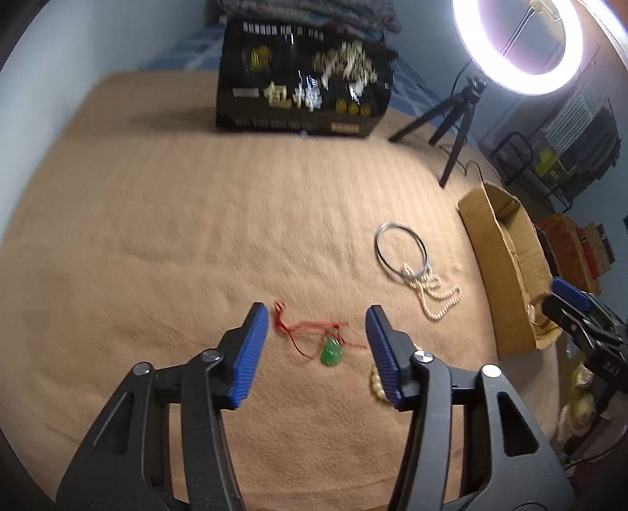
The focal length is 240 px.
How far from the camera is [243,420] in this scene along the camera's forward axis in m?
0.14

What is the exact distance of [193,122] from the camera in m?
0.26

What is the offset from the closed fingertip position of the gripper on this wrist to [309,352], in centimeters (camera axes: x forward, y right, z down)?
(5.1, -0.4, 4.9)

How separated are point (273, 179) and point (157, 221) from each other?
0.13 metres

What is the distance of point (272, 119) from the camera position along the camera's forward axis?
0.27 meters

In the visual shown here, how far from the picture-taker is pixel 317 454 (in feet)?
0.46

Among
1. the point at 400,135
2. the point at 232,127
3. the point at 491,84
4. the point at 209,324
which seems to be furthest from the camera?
the point at 491,84

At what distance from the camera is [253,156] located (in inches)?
10.39

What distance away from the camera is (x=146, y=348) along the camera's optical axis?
141 millimetres

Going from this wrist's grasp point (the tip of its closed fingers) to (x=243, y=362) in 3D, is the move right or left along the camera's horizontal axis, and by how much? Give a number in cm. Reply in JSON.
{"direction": "left", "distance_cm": 2.5}

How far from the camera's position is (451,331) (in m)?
0.23

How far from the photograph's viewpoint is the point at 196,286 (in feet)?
0.58

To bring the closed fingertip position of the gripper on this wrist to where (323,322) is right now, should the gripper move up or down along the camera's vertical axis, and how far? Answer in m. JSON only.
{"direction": "down", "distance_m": 0.028}

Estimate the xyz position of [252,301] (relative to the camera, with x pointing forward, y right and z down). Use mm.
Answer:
(188, -50, 43)

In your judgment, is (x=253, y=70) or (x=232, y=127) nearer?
(x=253, y=70)

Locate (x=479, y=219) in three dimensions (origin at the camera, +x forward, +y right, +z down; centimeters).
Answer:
(29.3, 24.0, -4.1)

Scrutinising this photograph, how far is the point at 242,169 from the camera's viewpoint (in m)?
0.25

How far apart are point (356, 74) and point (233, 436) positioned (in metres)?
0.41

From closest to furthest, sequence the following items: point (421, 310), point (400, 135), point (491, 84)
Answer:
point (421, 310) < point (400, 135) < point (491, 84)

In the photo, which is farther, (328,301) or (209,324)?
(328,301)

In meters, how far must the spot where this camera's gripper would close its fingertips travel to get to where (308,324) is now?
0.07

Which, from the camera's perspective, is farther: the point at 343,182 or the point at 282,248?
the point at 343,182

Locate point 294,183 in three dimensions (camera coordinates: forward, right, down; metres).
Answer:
(0.261, -0.023, -0.071)

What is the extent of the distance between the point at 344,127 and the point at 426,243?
0.20 meters

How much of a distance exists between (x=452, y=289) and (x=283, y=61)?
34.0 centimetres

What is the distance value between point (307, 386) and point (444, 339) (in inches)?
6.13

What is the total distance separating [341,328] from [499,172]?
2.08 meters
